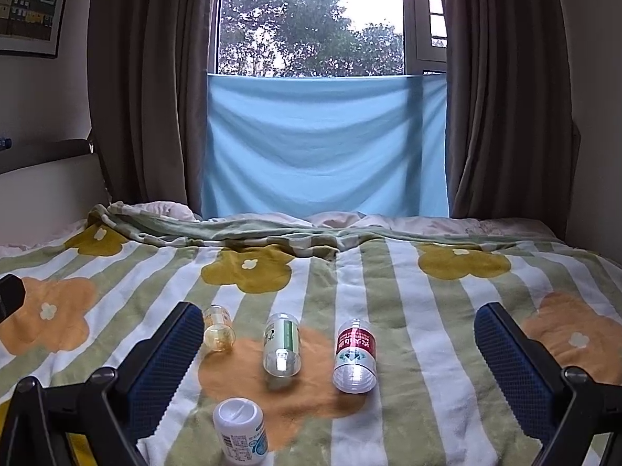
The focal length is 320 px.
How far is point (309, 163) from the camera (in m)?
1.336
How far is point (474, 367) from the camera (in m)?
0.445
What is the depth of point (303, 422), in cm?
36.4
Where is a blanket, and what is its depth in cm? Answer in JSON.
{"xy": [425, 453], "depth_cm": 30.1}
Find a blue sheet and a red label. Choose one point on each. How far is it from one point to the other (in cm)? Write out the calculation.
Blue sheet: at (300, 148), depth ≈ 131.9 cm
Red label: at (358, 337), depth ≈ 46.1 cm
Offset in the image plane ≈ 49.6 cm
Depth offset = 131.9 - 46.1 = 85.8 cm
Straight-line distance = sqrt(offset in the image plane^2 + depth offset^2) = sqrt(49.6^2 + 85.8^2) = 99.1 cm
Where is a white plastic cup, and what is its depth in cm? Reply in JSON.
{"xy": [238, 418], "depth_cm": 29.3}
